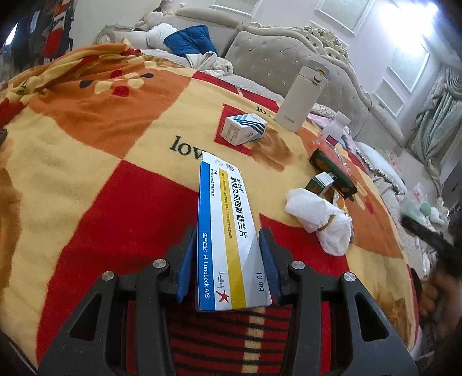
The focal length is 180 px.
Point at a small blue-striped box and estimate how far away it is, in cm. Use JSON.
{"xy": [244, 128], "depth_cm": 21.4}
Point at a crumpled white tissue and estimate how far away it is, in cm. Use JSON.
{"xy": [320, 221], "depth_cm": 15.2}
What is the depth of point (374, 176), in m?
1.085
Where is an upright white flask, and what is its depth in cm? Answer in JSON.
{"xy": [303, 95], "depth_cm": 30.9}
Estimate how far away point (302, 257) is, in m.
0.143
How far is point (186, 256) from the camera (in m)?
0.085
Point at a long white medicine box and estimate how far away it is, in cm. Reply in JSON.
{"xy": [228, 234], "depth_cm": 10.9}
